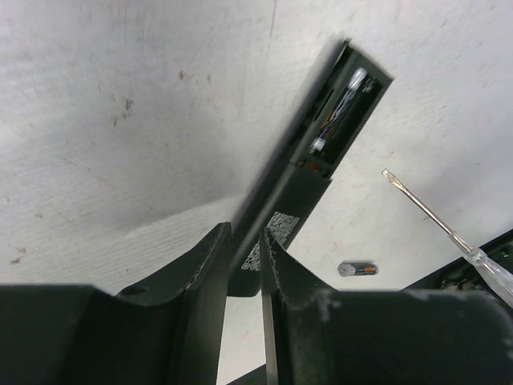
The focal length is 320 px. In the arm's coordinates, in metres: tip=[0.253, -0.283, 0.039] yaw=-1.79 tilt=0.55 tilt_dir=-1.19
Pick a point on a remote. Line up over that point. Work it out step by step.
Remote: pixel (321, 160)
Where the gripper would land: (224, 203)
Gap right in the picture ≈ 0.049 m
Gap up in the picture ≈ 0.022 m
Picture right, in the arm's axes = (cos(yaw), sin(yaw)) = (cos(-1.79), sin(-1.79)) = (-0.217, -0.976)
Picture up, in the arm's axes = (-sin(yaw), cos(yaw)) = (0.976, -0.217)
Move = gap right × picture right + gap up × picture up = 0.049 × (-0.217, -0.976) + 0.022 × (0.976, -0.217) = (0.011, -0.053) m
Goal = tip + move = (0.253, -0.283) + (0.011, -0.053) = (0.264, -0.336) m
Distance to move = √(0.011² + (-0.053)²) = 0.054 m
Lined up already (within 0.02 m)? 0.054 ≥ 0.02, so no
